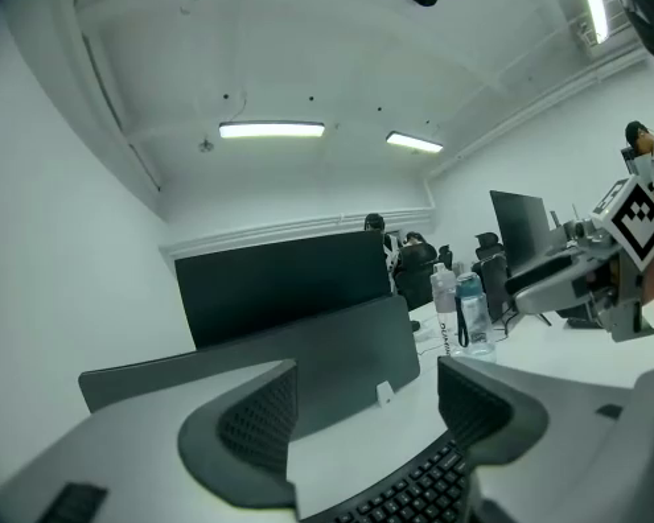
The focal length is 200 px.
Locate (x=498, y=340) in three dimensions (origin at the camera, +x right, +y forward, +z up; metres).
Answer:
(0.530, 0.458, -0.254)

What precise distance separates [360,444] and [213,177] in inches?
147.07

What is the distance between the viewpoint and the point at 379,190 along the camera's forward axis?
3.773 meters

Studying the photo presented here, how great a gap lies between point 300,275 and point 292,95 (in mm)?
2682

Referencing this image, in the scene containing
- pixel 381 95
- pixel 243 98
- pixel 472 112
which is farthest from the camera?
pixel 472 112

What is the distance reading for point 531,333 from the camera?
1.306 ft

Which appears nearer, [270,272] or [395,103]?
[270,272]

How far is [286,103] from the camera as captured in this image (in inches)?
87.02

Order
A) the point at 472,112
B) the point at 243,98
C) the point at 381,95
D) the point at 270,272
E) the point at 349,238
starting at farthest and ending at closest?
the point at 472,112 → the point at 381,95 → the point at 243,98 → the point at 349,238 → the point at 270,272

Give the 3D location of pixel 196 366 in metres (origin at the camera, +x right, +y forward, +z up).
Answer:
(-0.250, 0.321, -0.193)

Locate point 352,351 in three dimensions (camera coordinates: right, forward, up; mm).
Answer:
(51, 410, -200)

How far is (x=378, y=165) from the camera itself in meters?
3.852

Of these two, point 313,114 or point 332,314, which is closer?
point 332,314

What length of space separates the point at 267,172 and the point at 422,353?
3495mm

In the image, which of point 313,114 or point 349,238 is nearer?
point 349,238

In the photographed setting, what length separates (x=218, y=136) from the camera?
7.799 ft

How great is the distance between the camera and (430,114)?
8.498 ft

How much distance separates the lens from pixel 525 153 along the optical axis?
196.8 cm

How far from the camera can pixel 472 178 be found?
2.998 metres

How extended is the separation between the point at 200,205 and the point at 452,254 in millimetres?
4673

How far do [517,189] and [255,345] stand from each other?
3972mm

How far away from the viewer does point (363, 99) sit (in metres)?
2.297

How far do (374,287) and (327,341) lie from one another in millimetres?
290
